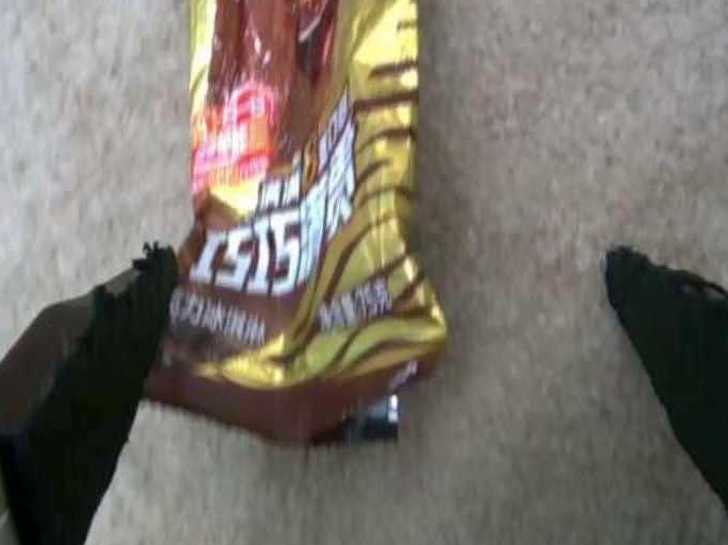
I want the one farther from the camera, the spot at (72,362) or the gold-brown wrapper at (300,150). Farther: the gold-brown wrapper at (300,150)
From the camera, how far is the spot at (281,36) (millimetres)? It's roughly 151 mm from the lens.
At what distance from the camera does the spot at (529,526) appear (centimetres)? Roughly 12 cm from the viewpoint.
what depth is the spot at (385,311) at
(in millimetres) It's roughly 116 mm from the lens.
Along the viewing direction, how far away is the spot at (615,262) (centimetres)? 12 cm or so.
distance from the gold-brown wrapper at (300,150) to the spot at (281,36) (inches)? roughly 1 in
